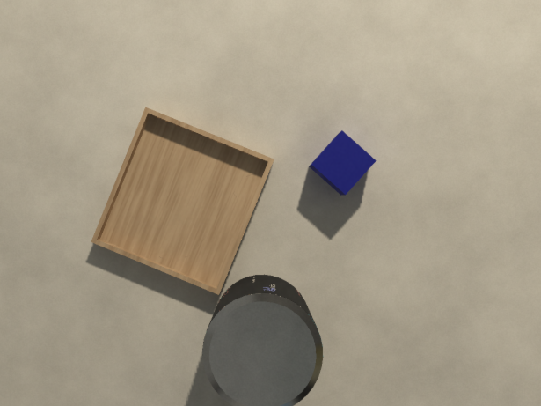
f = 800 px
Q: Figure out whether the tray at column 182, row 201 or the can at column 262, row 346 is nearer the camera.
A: Depth-wise, of the can at column 262, row 346 and the tray at column 182, row 201, the nearer is the can.
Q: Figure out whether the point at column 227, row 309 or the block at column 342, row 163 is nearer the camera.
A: Depth-wise, of the block at column 342, row 163 and the point at column 227, row 309, the nearer is the point at column 227, row 309.
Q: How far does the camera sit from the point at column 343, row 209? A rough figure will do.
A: The z-distance from the camera to the point at column 343, row 209 is 56 cm.
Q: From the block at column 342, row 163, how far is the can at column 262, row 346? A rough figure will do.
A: The block at column 342, row 163 and the can at column 262, row 346 are 15 cm apart.
